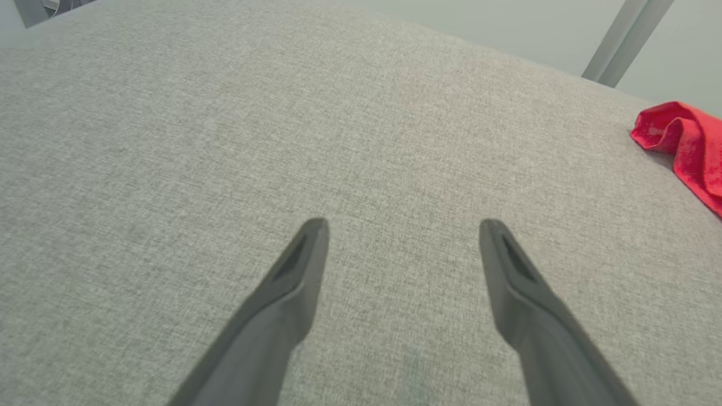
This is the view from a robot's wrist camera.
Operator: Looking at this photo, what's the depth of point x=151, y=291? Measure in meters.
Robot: about 0.146 meters
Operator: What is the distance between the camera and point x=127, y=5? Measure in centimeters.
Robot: about 30.7 centimeters
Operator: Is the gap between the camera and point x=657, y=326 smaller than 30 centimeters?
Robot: yep
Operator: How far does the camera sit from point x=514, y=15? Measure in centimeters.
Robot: about 60.5 centimeters
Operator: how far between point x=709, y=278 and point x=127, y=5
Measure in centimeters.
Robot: about 43.5 centimeters
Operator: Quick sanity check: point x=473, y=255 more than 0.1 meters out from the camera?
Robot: yep
